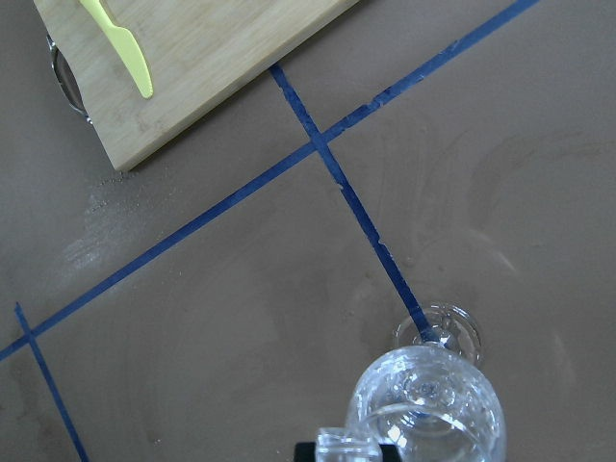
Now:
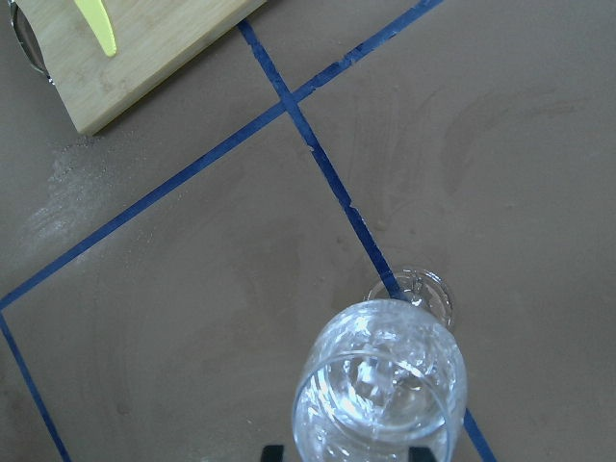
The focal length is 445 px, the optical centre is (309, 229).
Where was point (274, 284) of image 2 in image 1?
[304, 317]
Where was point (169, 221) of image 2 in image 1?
[201, 255]
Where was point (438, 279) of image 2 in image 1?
[466, 315]
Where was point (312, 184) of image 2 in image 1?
[341, 220]
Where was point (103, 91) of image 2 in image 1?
[139, 131]
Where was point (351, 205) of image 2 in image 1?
[380, 242]
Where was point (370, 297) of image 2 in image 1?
[399, 332]
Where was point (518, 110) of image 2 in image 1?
[544, 152]
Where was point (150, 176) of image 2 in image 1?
[183, 211]
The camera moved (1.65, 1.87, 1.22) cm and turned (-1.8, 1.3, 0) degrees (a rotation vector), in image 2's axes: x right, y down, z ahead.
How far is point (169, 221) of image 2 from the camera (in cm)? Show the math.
Match in image 1: (201, 255)
Lens distortion: small
Corrected for the turn = (201, 255) rotated by (1.8, -1.3, 0) degrees = (190, 241)
Shift in x = 190 - 169 = 21 px
Pixels from centre = 190 - 309 = -119 px
Depth = (focal length × move right - pixels from centre × move ahead) / shift = (445 × 1.65 - (-119) × 1.22) / 21 = (734.25 - (-145.18)) / 21 = 879.43 / 21 = 41.9 cm
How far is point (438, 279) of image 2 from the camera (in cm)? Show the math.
Match in image 1: (466, 315)
Lens distortion: small
Corrected for the turn = (466, 315) rotated by (1.8, -1.3, 0) degrees = (454, 300)
Shift in y = 300 - 279 = 21 px
Pixels from centre = 300 - 229 = 71 px
Depth = (focal length × move down - pixels from centre × move ahead) / shift = (445 × 1.87 - 71 × 1.22) / 21 = (832.15 - 86.62) / 21 = 745.53 / 21 = 35.5 cm
